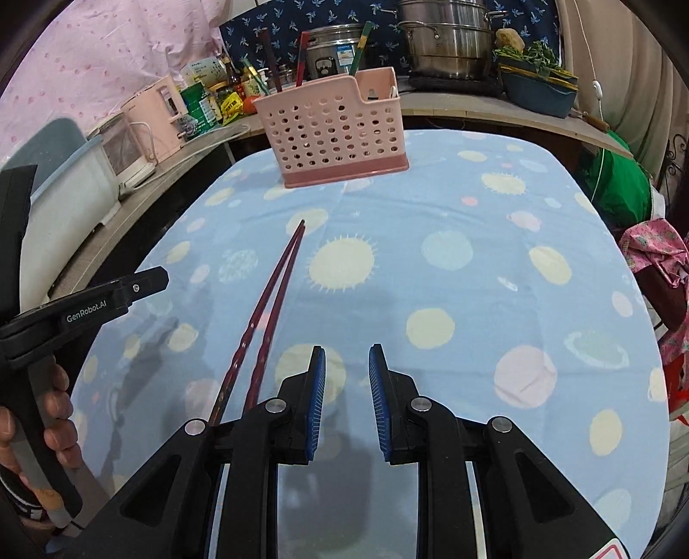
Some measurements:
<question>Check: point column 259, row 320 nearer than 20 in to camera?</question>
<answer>Yes</answer>
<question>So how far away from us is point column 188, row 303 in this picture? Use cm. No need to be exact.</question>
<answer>26 cm</answer>
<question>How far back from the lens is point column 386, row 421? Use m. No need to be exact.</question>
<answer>0.07 m</answer>
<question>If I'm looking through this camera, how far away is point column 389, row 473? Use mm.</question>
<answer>128 mm</answer>
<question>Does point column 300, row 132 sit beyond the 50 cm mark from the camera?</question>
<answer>No</answer>
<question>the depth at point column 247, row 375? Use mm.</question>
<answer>190 mm</answer>
